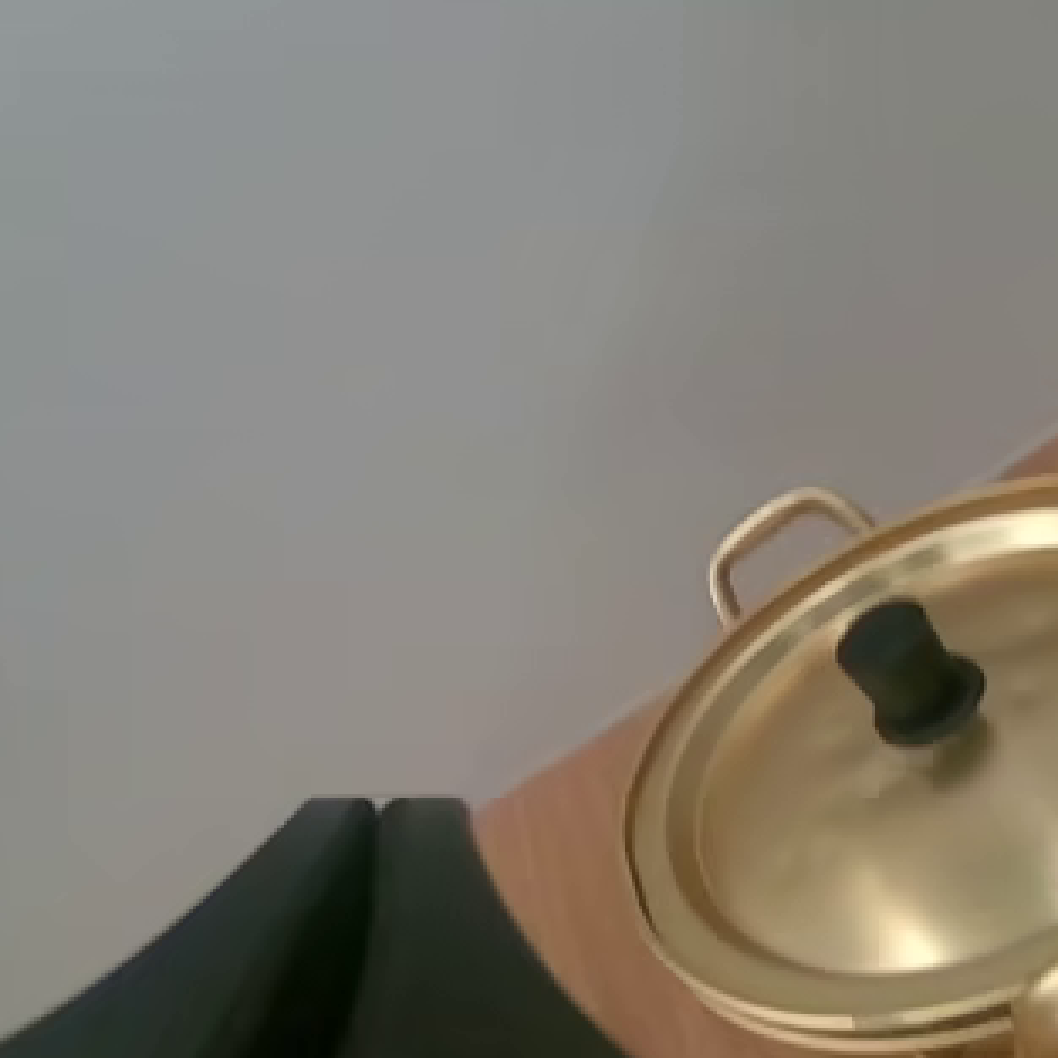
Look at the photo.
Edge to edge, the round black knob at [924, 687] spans 0.02 metres.
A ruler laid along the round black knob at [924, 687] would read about 0.03 metres.
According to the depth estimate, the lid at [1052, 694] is 0.29 metres from the camera.
